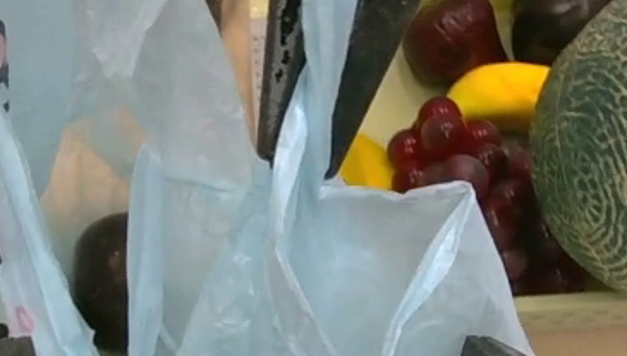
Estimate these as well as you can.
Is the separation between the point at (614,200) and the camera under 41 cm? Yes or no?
Yes
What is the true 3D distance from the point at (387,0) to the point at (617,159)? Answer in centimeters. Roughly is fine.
My estimate is 16 cm.
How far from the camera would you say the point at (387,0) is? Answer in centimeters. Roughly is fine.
I'd estimate 10 cm.
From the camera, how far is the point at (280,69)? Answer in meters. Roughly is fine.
Maybe 0.11 m.
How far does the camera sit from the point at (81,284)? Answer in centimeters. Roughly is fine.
Looks like 33 cm.
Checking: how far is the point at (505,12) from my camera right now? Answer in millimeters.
Somewhere near 446 mm.
